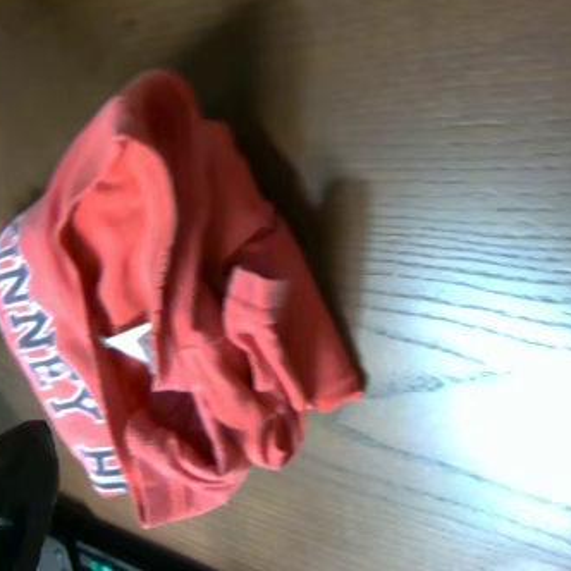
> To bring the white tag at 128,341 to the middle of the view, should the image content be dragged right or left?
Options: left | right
right
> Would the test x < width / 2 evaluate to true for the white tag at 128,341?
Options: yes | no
yes
